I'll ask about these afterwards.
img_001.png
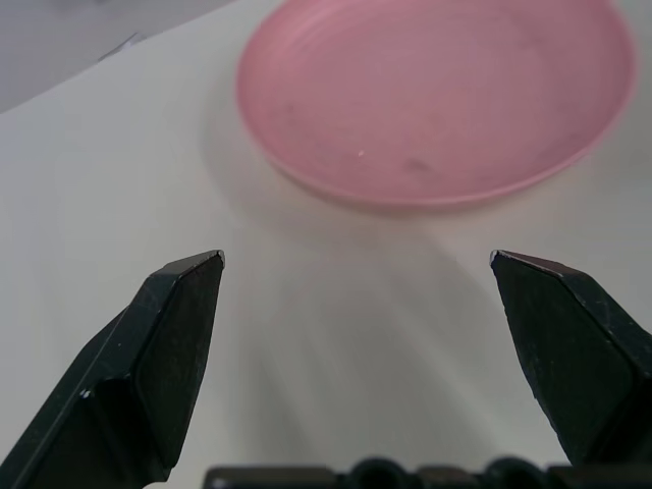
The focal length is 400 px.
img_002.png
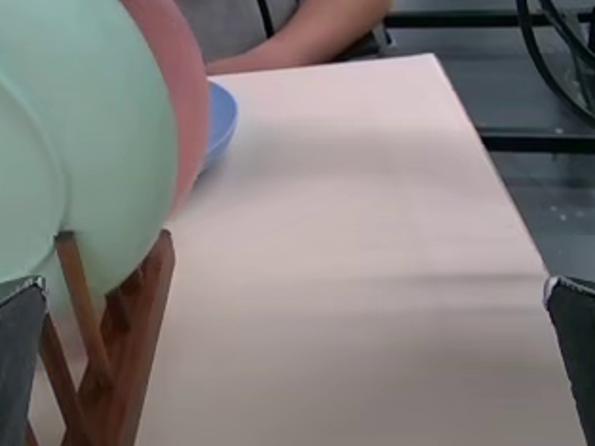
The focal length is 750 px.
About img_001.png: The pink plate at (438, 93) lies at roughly 8.4 in from the camera.
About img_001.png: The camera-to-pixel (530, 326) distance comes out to 3.4 in.
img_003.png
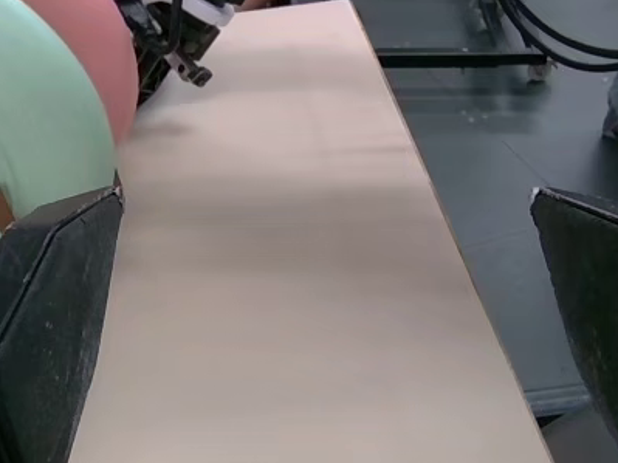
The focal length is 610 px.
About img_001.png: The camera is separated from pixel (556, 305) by 3.0 in.
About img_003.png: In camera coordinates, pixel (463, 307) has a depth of 11.7 in.
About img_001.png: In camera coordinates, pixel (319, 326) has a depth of 6.3 in.
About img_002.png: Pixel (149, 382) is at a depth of 12.6 in.
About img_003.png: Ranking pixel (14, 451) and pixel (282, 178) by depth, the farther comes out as pixel (282, 178).
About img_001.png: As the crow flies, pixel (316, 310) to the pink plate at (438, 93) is 5.3 in.
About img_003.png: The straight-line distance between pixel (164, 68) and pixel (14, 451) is 16.1 in.
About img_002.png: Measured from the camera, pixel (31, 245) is 10.4 in away.
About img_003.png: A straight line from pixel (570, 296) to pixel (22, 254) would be 3.0 in long.
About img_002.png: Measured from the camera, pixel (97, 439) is 10.9 in away.
